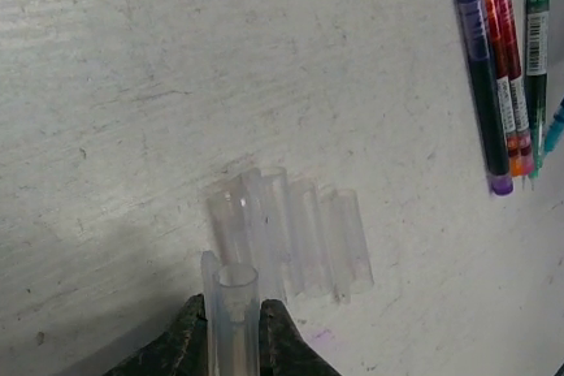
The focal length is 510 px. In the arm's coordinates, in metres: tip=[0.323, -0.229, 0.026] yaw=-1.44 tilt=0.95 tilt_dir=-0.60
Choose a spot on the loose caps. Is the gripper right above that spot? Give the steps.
Loose caps: pixel (293, 241)
Where the gripper would land: (213, 301)
Error right in the picture: about 0.034 m
Error up in the picture: about 0.014 m
Picture right, in the arm's axes = (cos(yaw), sin(yaw)) = (cos(-1.44), sin(-1.44)) = (0.130, -0.991)
Picture up, in the arm's axes = (-sin(yaw), cos(yaw)) = (0.991, 0.130)
Move = error right * picture right + error up * picture up = 0.034 * (0.130, -0.991) + 0.014 * (0.991, 0.130) = (0.018, -0.032) m
New position = tip + move = (0.323, -0.229) + (0.018, -0.032) = (0.341, -0.261) m
Distance to move = sqrt(0.018^2 + (-0.032)^2) = 0.037 m
Lined up (within 0.02 m)? 0.037 >= 0.02, so no
